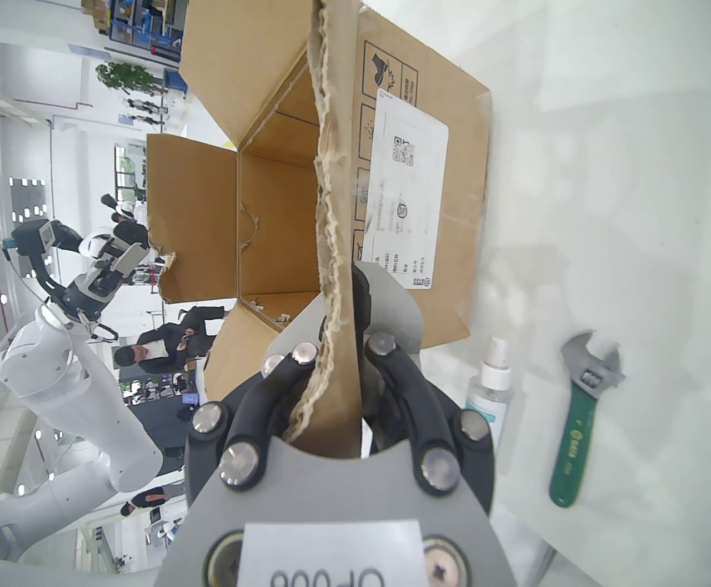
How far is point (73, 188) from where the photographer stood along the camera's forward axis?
4803 millimetres

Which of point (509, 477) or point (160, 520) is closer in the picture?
point (509, 477)

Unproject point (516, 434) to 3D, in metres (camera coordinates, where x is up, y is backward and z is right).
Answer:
(-0.146, -0.240, 0.163)

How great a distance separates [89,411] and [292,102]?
0.585 metres

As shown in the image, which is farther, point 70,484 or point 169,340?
point 169,340

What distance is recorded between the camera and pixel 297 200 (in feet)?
1.472

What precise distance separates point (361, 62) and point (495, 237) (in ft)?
0.620

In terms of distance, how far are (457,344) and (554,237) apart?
0.143 metres

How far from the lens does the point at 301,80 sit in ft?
0.834

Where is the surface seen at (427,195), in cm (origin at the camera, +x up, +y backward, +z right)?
(6.6, -20.0, 6.2)

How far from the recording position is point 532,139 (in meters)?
0.219

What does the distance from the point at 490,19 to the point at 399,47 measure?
166mm

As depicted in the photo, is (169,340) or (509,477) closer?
(509,477)

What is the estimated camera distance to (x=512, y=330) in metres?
0.243

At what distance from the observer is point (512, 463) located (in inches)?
9.56

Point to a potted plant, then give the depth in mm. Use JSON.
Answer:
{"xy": [119, 74], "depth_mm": 4281}

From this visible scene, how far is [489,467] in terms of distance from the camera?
0.060m

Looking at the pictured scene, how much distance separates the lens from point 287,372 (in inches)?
3.17
